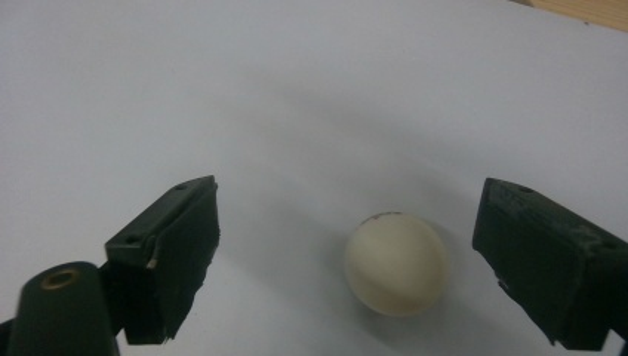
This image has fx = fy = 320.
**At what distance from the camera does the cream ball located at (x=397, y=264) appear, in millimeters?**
around 114 millimeters

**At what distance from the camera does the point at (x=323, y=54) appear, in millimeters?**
around 200 millimeters

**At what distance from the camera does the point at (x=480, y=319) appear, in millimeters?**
around 136 millimeters

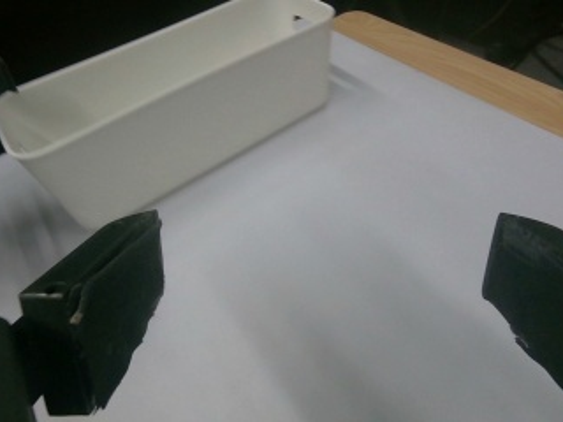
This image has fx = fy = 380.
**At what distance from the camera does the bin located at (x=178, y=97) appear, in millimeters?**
around 282 millimeters

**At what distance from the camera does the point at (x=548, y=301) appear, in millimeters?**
around 71 millimeters

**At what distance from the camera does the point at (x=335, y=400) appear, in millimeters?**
around 222 millimeters

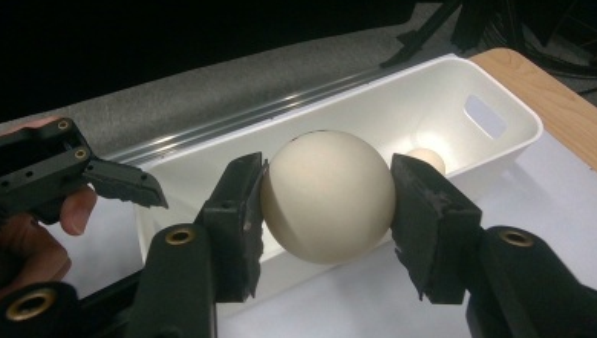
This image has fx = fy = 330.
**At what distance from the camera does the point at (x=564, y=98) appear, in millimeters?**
around 400 millimeters

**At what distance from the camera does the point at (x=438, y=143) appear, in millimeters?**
around 331 millimeters

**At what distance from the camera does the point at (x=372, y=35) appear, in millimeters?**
around 1450 millimeters

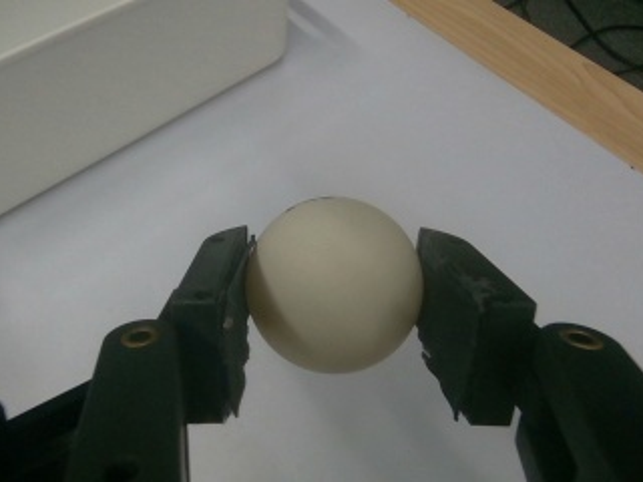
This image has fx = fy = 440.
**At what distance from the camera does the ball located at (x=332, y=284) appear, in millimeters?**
around 83 millimeters

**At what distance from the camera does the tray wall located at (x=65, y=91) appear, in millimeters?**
around 219 millimeters

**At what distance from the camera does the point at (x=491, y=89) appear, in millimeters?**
around 329 millimeters

